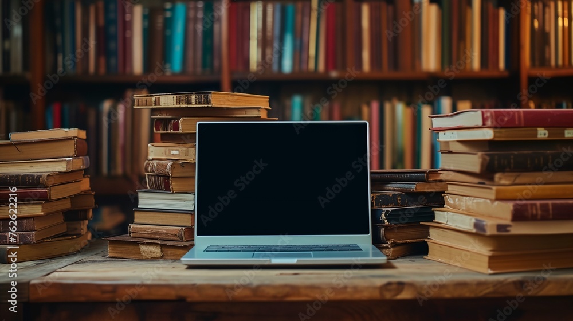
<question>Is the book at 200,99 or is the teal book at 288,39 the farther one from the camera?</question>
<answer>teal book</answer>
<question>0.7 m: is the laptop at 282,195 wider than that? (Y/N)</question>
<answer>N</answer>
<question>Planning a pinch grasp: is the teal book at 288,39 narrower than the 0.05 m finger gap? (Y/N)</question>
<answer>Y</answer>
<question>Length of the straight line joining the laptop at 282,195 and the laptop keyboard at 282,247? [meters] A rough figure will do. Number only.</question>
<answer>0.1</answer>
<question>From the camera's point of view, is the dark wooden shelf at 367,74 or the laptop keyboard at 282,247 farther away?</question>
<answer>dark wooden shelf</answer>
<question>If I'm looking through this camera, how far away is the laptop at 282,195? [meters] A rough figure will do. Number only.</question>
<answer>1.5</answer>
